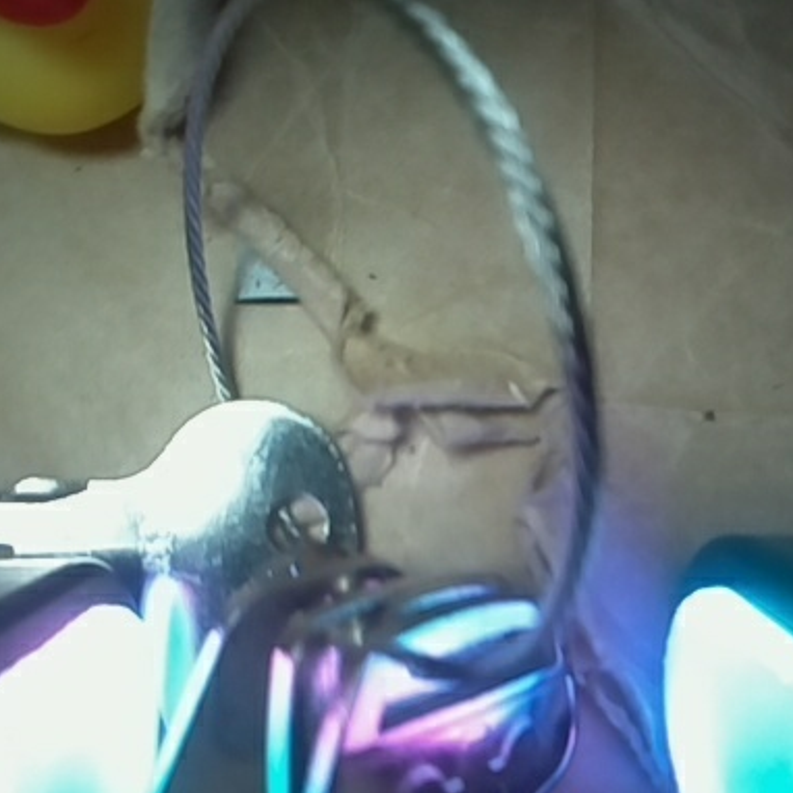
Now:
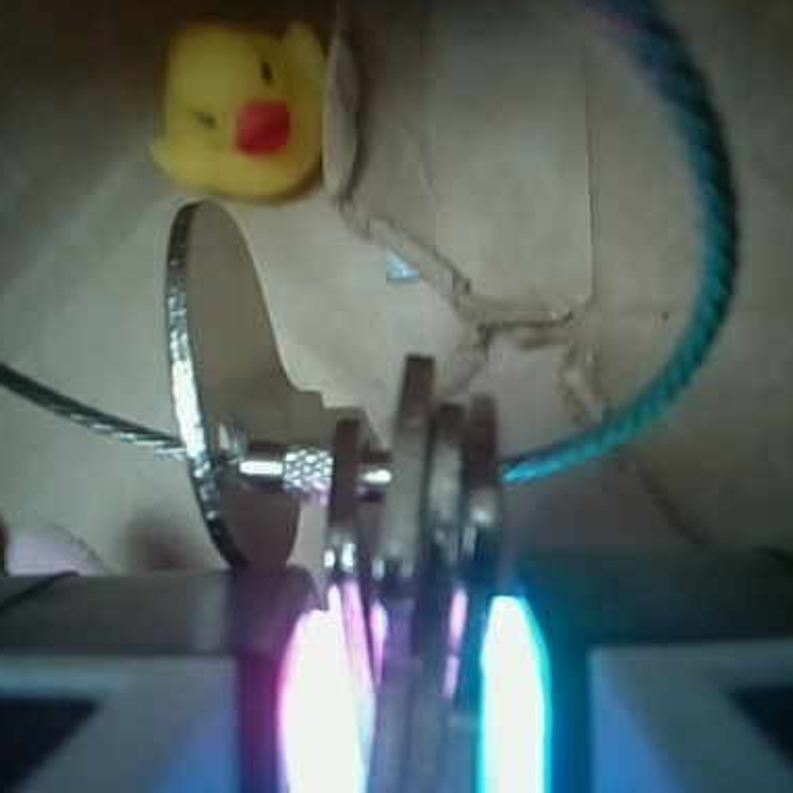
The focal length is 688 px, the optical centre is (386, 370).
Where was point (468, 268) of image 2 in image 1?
[374, 292]
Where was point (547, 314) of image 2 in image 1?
[503, 392]
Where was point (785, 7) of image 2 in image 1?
out of view
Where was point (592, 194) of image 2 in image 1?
[597, 201]
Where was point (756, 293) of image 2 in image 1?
out of view
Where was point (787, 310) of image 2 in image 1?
out of view
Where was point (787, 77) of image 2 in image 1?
out of view
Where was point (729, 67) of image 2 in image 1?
out of view
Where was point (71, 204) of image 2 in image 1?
out of view
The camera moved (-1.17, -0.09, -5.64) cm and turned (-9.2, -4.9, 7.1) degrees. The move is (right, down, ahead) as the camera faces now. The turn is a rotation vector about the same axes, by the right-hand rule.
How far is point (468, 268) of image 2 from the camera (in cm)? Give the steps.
Match in image 1: (374, 292)
Lens distortion: small
Corrected for the turn = (374, 292) rotated by (9.2, 4.9, -7.1) degrees = (417, 175)
Parallax in y = 175 - 268 = -93 px
Pixels from centre = 175 - 370 = -195 px
Depth = (focal length * move down - pixels from centre * move ahead) / parallax = (688 * (-0.09) - (-195) * (-5.64)) / (-93) = (-61.92 - 1099.8) / (-93) = -1161.72 / (-93) = 12.5 cm
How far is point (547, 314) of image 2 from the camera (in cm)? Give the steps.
Match in image 1: (503, 392)
Lens distortion: small
Corrected for the turn = (503, 392) rotated by (9.2, 4.9, -7.1) degrees = (561, 262)
Parallax in y = 262 - 314 = -52 px
Pixels from centre = 262 - 370 = -108 px
Depth = (focal length * move down - pixels from centre * move ahead) / parallax = (688 * (-0.09) - (-108) * (-5.64)) / (-52) = (-61.92 - 609.12) / (-52) = -671.04 / (-52) = 12.9 cm
